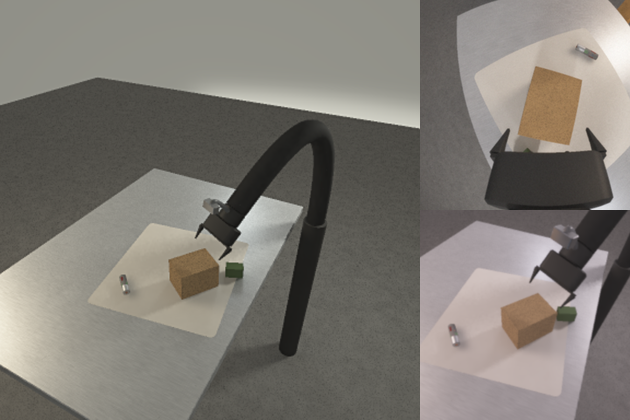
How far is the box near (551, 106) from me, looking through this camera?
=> about 19.6 centimeters
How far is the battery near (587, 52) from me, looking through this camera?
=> about 28.0 centimeters
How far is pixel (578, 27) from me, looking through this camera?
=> about 31.2 centimeters
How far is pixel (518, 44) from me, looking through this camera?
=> about 30.5 centimeters
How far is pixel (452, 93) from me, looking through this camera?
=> about 108.8 centimeters
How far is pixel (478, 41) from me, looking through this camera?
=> about 31.0 centimeters
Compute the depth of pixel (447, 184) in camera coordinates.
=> about 97.4 centimeters
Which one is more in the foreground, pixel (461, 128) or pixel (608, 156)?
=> pixel (608, 156)
